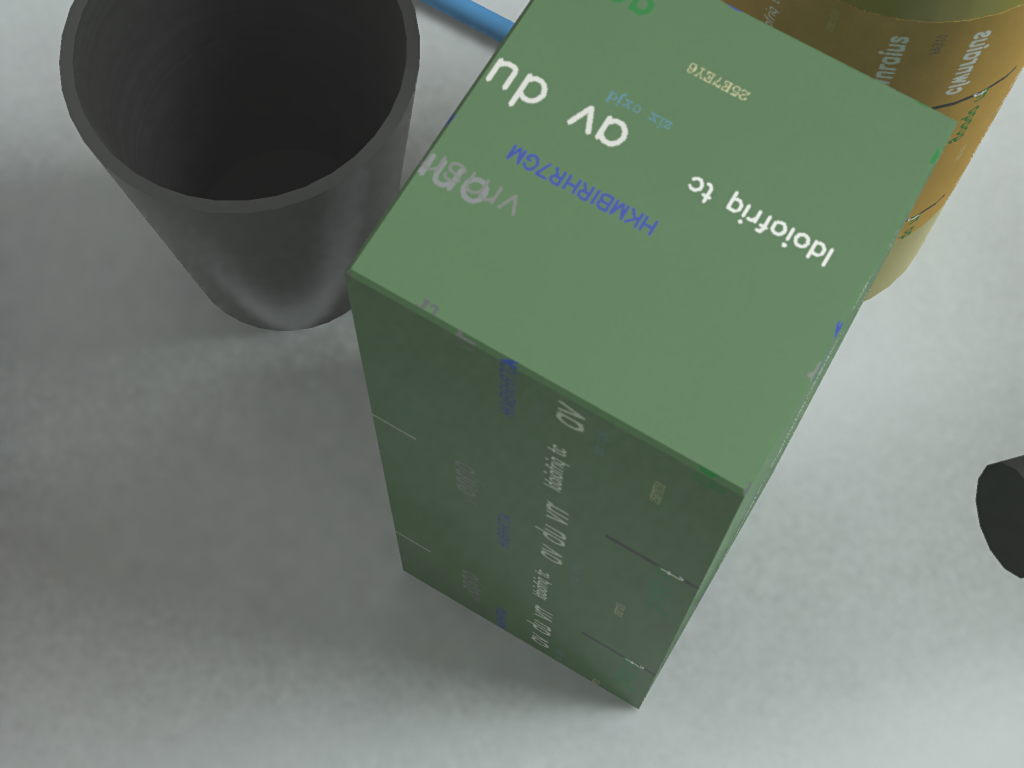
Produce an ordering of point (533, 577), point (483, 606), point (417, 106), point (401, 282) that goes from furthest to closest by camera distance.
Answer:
point (417, 106) → point (483, 606) → point (533, 577) → point (401, 282)

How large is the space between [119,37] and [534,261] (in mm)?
183

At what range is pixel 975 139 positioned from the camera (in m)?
0.40

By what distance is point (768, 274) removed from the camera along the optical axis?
0.877 ft

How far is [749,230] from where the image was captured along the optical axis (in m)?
0.27

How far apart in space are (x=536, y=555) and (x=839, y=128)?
12.0cm

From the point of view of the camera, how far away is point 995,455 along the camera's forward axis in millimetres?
463

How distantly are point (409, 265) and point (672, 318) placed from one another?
4.1 centimetres

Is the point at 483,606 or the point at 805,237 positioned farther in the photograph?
the point at 483,606

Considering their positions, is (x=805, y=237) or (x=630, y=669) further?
(x=630, y=669)

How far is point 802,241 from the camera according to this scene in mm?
269

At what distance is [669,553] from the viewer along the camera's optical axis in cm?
30.3

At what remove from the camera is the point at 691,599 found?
0.32 metres

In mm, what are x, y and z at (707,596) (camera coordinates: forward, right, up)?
(449, 50, -55)

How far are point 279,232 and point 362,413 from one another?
8.6cm

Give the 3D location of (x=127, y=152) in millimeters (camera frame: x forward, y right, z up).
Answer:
(420, -93, 56)

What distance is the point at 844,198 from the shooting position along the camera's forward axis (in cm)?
27.2
